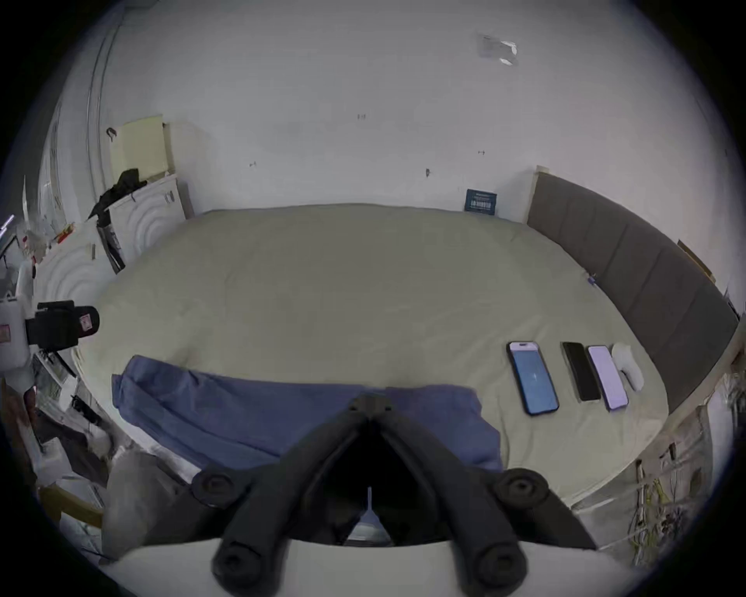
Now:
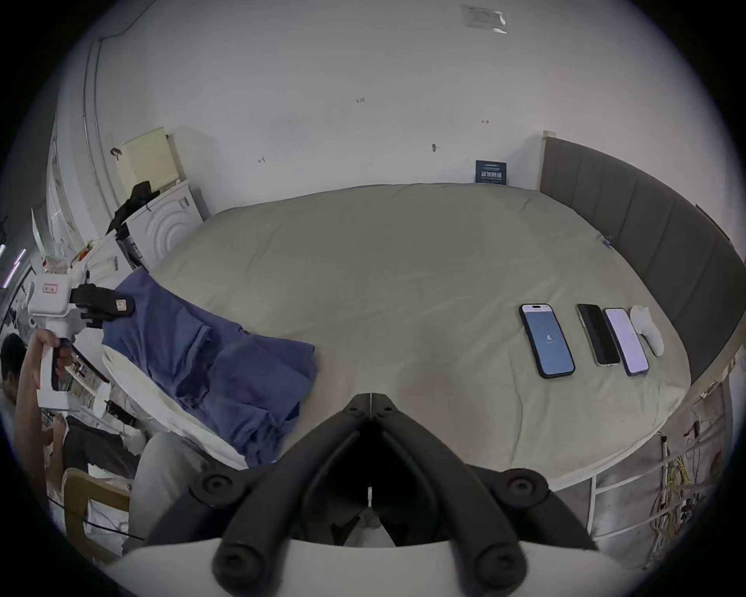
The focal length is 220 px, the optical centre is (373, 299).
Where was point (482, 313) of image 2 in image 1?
[470, 349]
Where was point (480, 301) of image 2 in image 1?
[468, 336]
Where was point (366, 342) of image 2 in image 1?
[353, 374]
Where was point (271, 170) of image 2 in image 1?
[262, 176]
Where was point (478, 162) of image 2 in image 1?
[469, 191]
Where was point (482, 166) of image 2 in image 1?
[473, 195]
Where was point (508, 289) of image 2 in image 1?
[495, 325]
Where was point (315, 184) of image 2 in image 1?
[305, 195]
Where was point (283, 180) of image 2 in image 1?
[273, 187]
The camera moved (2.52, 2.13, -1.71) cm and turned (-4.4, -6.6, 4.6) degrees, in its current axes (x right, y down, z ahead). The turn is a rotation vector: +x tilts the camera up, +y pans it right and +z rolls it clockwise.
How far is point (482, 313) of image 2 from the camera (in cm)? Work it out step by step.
Same point in image 1: (470, 349)
Lens distortion: too large to triangulate
Depth by eye ≈ 35.7 cm
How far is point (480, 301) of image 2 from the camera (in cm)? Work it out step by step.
Same point in image 1: (468, 336)
Lens distortion: too large to triangulate
Depth by eye ≈ 37.7 cm
